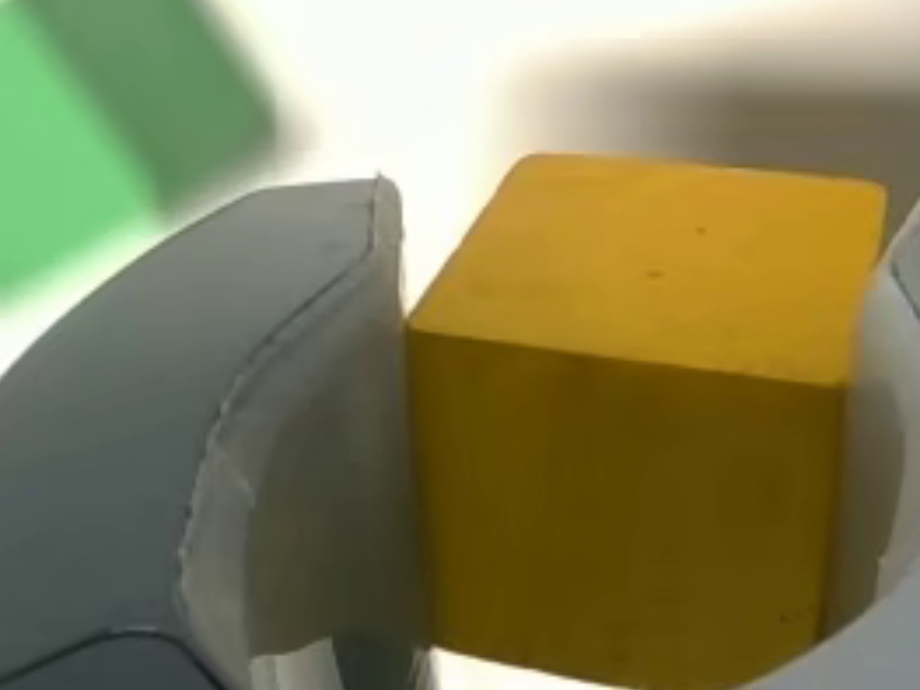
Q1. To stop the yellow cube at (x=631, y=345) from being pushed sideways into the green cube at (x=85, y=99), which side of the yellow cube at (x=631, y=345) should a stopper go on, right or left, as the camera sees it?
[1] right
[2] left
A1. 2

Q2. Hauling the green cube at (x=85, y=99) over to the yellow cube at (x=631, y=345), which side of the green cube at (x=85, y=99) is the trailing side, left or right?
[1] right
[2] left
A2. 2

